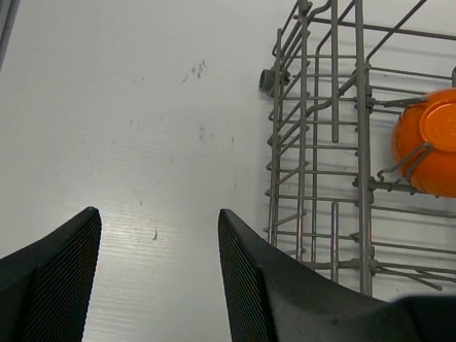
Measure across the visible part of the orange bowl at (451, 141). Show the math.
Physical size ≈ 10.6 cm
Edge pixels: (447, 89), (447, 197)
Size in the image = 197 - 89 = 108 px
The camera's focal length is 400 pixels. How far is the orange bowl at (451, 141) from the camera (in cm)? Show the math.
Depth = focal length · physical size / size in the image = 400 · 10.6 / 108 = 39.3 cm
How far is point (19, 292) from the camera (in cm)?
7.6
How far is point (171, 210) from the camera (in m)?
0.46
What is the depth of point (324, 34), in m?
0.52
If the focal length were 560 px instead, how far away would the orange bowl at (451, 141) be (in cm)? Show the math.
Depth = focal length · physical size / size in the image = 560 · 10.6 / 108 = 55.0 cm
